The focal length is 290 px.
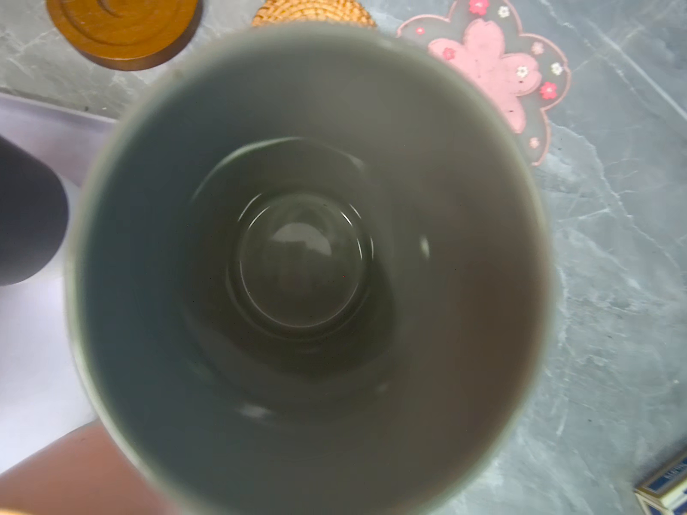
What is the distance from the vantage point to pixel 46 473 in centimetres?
11.0

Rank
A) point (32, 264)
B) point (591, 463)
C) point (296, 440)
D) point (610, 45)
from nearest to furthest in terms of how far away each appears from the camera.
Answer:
point (296, 440), point (32, 264), point (591, 463), point (610, 45)

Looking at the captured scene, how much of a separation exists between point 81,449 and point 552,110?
0.389 metres

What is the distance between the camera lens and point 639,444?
0.250 metres

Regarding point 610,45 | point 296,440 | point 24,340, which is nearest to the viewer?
point 296,440

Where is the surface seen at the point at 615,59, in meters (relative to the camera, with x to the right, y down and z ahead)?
(0.240, -0.166, 0.283)

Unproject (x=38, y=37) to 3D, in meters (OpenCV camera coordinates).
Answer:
(-0.231, -0.156, 0.190)

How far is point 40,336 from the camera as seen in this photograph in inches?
6.80

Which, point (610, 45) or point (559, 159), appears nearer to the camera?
point (559, 159)

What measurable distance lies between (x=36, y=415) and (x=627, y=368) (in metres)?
0.426

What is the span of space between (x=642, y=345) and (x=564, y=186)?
5.15 inches

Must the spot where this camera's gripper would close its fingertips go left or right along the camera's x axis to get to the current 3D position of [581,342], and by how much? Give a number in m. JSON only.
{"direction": "right", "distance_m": 0.194}

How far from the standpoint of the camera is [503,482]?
0.744 feet

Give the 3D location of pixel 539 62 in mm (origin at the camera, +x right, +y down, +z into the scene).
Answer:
(167, -159, 267)

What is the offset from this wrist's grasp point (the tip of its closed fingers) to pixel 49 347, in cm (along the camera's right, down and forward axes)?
(-18.4, 0.9, 7.8)

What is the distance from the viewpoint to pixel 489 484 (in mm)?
225

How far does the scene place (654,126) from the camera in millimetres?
283

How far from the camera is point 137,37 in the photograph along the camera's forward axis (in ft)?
0.641

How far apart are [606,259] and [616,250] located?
0.038ft

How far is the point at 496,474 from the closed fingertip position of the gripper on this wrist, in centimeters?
20.3

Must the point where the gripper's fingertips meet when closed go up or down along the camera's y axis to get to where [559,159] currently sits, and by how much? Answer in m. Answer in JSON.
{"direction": "up", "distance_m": 0.125}

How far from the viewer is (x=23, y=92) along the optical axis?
0.185 m

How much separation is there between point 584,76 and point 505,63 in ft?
0.245

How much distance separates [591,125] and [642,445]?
0.241 m

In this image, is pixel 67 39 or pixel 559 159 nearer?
pixel 67 39

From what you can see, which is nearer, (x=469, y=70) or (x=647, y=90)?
(x=469, y=70)

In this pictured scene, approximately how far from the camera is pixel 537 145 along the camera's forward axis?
0.846 ft
